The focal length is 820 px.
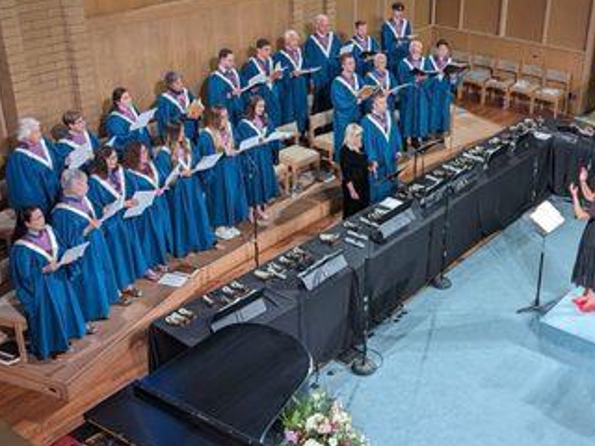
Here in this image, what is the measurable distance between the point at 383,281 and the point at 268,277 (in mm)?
1266

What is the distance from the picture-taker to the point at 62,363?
23.7 feet

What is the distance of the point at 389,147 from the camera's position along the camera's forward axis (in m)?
9.62

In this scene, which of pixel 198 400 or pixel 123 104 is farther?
pixel 123 104

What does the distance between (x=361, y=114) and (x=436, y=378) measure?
180 inches

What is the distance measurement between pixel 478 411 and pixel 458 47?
9.59 metres

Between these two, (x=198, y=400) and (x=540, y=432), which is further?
(x=540, y=432)

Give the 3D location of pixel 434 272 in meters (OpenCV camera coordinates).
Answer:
(1.47, 0.53, 8.77)

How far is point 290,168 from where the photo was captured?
1026cm

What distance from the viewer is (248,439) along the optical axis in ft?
14.4

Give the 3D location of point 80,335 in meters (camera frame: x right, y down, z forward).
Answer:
(-1.88, 0.98, 7.44)

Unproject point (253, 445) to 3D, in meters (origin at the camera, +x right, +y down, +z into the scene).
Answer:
(-0.22, 1.16, 4.39)

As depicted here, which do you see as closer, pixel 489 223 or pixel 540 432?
pixel 540 432

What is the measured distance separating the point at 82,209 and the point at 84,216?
0.07m

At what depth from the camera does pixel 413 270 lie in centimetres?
836

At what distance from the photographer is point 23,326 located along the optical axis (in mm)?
7176

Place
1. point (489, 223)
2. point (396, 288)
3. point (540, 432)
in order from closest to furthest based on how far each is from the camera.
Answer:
point (540, 432)
point (396, 288)
point (489, 223)

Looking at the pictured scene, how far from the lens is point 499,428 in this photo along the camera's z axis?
6.77 metres

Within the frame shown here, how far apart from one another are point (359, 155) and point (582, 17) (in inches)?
266

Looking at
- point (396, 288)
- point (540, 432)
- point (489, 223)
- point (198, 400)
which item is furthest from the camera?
point (489, 223)

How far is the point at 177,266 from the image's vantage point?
8.72m

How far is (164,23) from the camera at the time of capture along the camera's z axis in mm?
10242

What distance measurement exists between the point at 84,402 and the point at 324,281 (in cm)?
224
